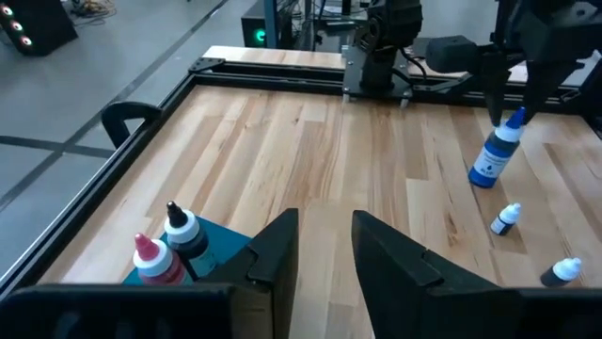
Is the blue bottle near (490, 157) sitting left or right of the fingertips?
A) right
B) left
A
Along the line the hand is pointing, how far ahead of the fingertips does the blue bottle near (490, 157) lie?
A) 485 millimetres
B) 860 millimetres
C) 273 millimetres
C
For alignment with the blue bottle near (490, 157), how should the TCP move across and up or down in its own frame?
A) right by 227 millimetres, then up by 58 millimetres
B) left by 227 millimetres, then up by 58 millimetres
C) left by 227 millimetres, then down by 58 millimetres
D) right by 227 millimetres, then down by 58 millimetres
D
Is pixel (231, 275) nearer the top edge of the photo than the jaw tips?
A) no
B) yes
A
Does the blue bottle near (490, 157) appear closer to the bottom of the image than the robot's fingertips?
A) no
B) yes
A
